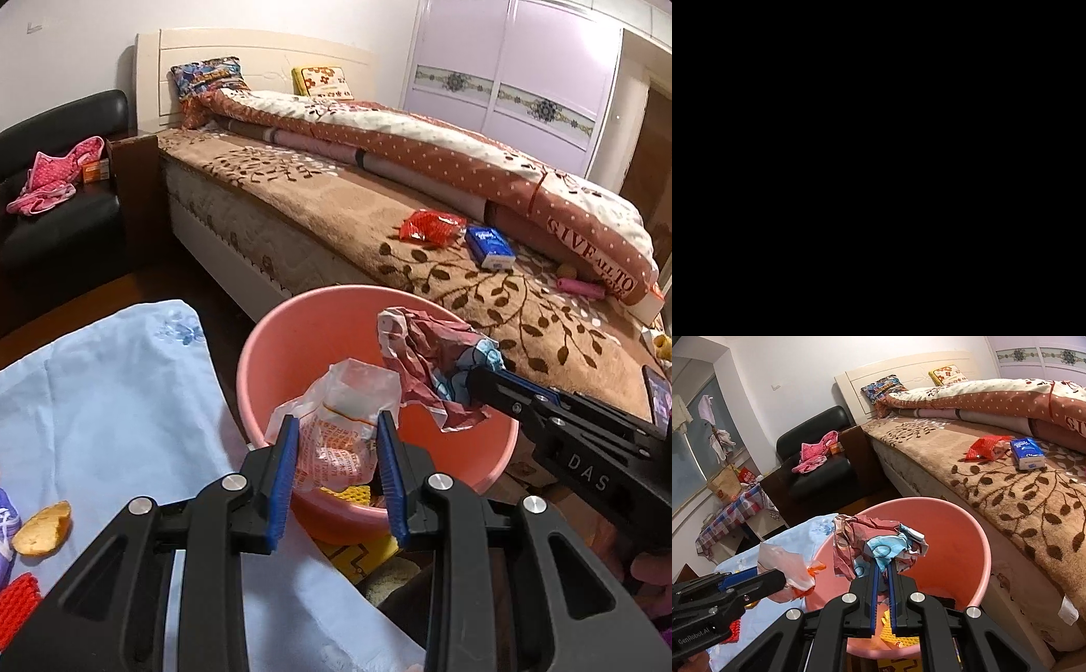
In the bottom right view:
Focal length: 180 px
<question>Which is more close to camera, the red snack packet near (984, 447) or the blue tissue pack near (1028, 453)?</question>
<answer>the blue tissue pack</answer>
<question>Depth estimate for point (912, 457), please.</question>
<answer>53.1cm</answer>
<question>Determine the distance from the crumpled maroon-and-blue wrapper near (879, 545) to the red snack packet near (984, 447).</question>
<answer>30.6cm</answer>
<question>How far away does the crumpled maroon-and-blue wrapper near (879, 545) sit from the point where this was shot?</question>
<answer>11.8cm</answer>
